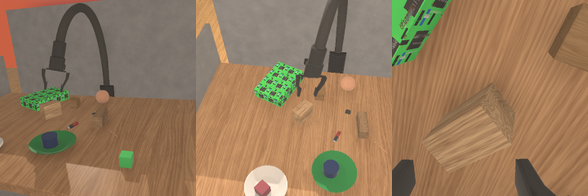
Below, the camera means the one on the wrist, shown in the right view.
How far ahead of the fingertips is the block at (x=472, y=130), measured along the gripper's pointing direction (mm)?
approx. 51 millimetres
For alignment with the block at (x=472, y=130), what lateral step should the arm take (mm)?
3 millimetres to the right
